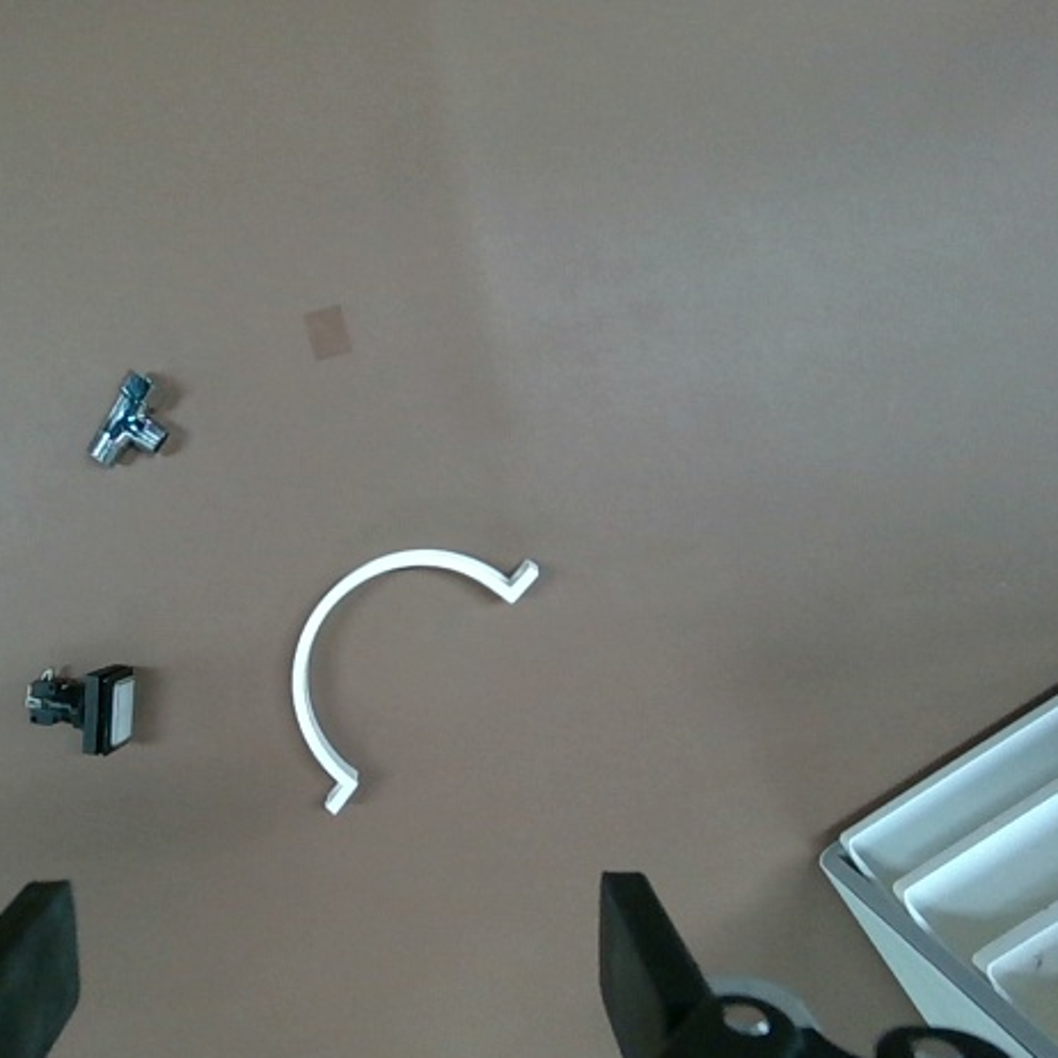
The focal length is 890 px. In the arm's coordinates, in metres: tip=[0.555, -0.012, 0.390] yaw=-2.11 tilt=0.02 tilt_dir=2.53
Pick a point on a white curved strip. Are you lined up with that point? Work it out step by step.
White curved strip: pixel (511, 585)
Spot straight below the gripper: (383, 593)
Gap right in the image ≈ 0.078 m
Gap up in the image ≈ 0.006 m
Image right, in the arm's axes = (cos(yaw), sin(yaw)) = (cos(-2.11), sin(-2.11)) = (-0.513, -0.858)
Image up, in the arm's axes = (-sin(yaw), cos(yaw)) = (0.858, -0.513)
Move = gap right × image right + gap up × image up = 0.078 × (-0.513, -0.858) + 0.006 × (0.858, -0.513) = (-0.035, -0.070) m
Goal = tip + move = (0.555, -0.012) + (-0.035, -0.070) = (0.520, -0.082) m
Length of the move = √((-0.035)² + (-0.070)²) = 0.078 m
Lined up (within 0.02 m)? 0.078 ≥ 0.02, so no
